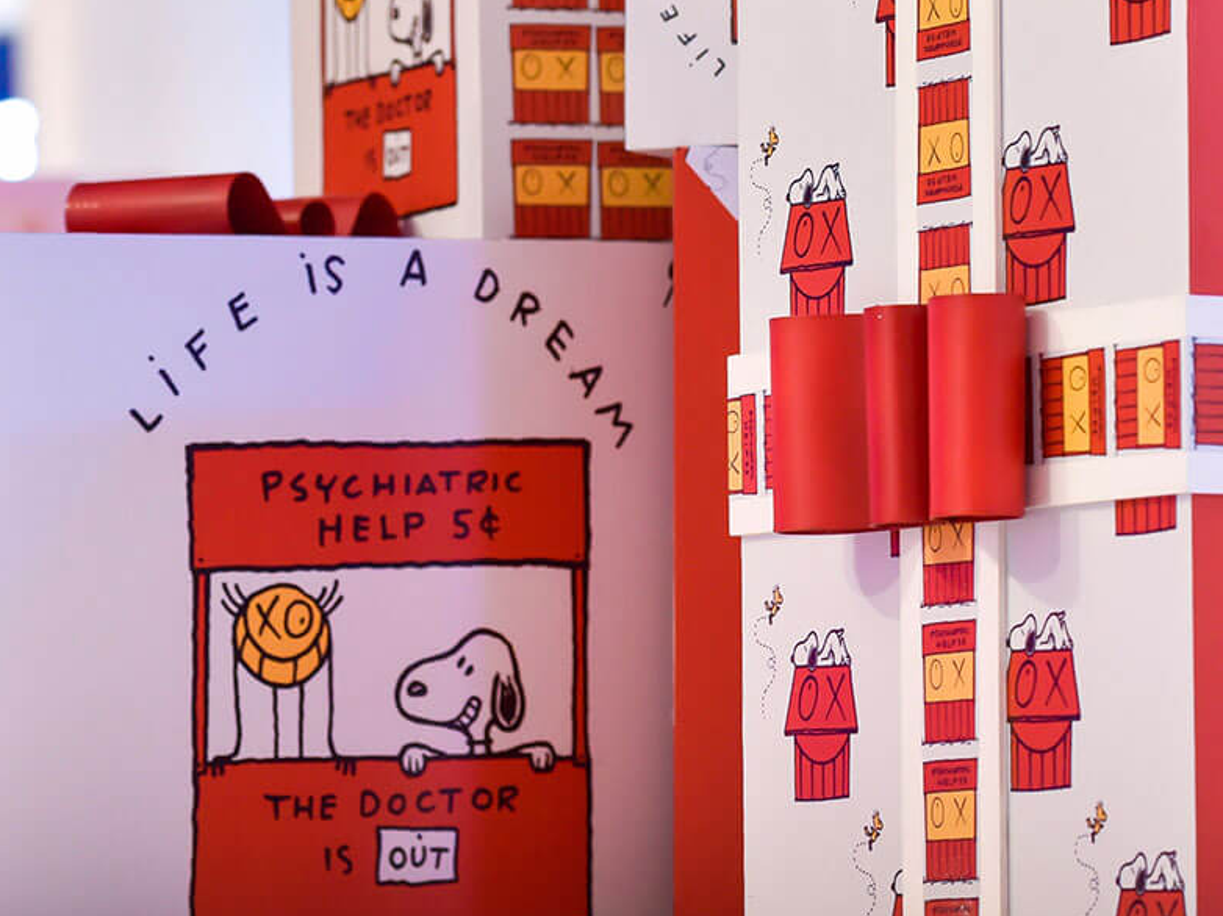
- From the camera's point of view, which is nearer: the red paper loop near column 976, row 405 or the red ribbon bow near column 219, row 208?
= red paper loop
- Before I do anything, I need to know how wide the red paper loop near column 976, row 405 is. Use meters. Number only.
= 0.05
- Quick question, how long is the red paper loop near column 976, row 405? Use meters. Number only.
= 0.12
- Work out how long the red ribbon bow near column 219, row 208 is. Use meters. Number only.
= 0.21
